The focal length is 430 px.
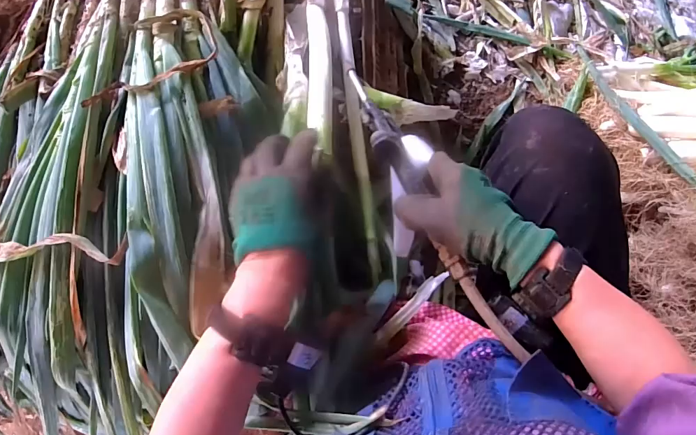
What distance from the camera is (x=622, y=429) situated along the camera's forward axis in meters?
0.27

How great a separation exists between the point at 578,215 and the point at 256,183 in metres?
0.30

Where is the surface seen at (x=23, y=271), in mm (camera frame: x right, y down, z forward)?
(-381, 41, 401)

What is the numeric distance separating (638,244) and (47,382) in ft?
2.85

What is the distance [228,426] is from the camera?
0.31m

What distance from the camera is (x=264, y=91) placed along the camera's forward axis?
1.904ft

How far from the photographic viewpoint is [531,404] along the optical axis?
0.25 m

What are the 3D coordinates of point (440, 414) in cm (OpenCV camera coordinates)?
(7.7, 15.7, 31.7)

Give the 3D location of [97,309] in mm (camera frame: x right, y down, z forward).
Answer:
(-283, 91, 420)

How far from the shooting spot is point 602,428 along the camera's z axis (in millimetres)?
271

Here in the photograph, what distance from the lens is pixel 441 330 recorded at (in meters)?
0.42

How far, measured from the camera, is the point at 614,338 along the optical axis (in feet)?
0.96

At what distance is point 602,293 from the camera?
314 millimetres

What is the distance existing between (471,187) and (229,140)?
30.3 cm

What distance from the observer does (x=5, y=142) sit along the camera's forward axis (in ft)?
1.63
